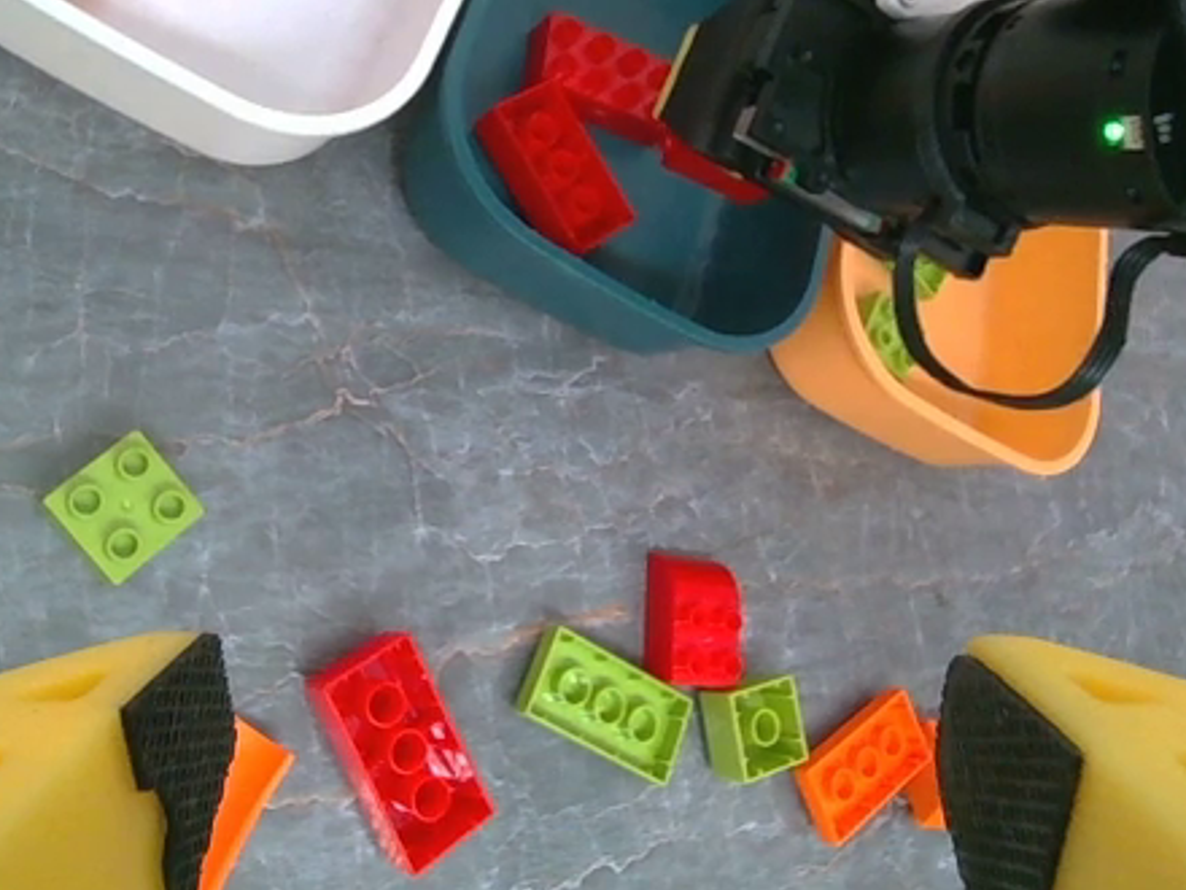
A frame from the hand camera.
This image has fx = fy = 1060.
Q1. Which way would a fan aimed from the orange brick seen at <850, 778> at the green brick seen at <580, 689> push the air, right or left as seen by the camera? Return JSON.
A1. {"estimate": "left"}

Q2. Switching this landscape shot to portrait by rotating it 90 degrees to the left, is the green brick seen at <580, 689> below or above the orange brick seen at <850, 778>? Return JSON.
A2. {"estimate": "below"}

